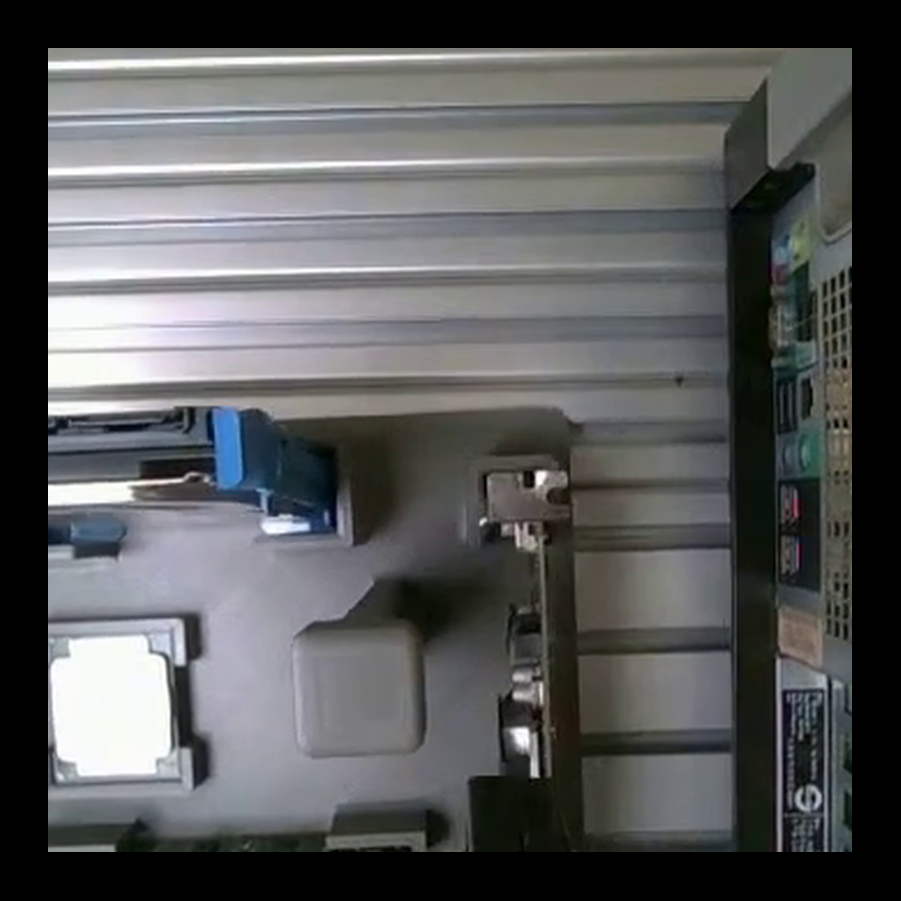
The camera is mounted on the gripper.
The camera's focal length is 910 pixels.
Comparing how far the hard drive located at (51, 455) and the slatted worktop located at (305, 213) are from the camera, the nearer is the hard drive.
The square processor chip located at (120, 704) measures 4.3 centimeters across.
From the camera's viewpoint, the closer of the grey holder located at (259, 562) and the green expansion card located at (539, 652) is the green expansion card.
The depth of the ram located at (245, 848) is 32.8 centimeters.
